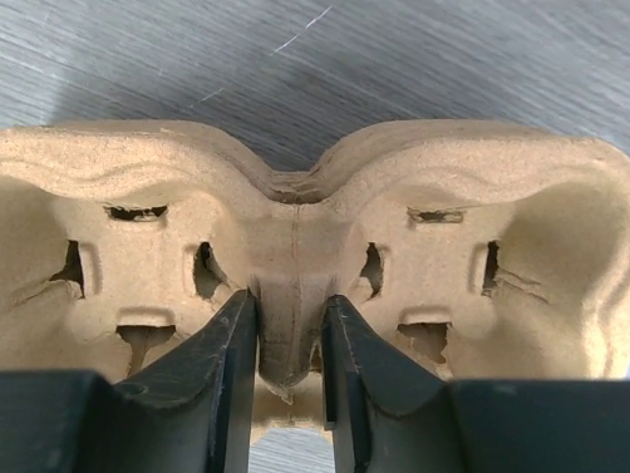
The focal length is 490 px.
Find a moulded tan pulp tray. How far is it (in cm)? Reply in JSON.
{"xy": [493, 246], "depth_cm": 17.5}
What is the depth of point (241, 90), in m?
0.198
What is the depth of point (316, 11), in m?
0.190
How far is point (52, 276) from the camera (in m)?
0.168
